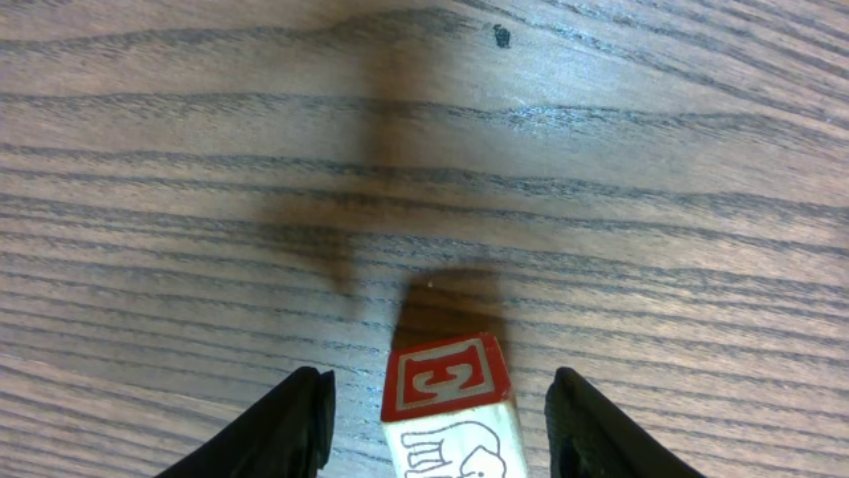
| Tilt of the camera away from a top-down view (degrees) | 16 |
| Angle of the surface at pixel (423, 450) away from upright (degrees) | 88 |
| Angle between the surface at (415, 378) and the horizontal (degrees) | 88 |
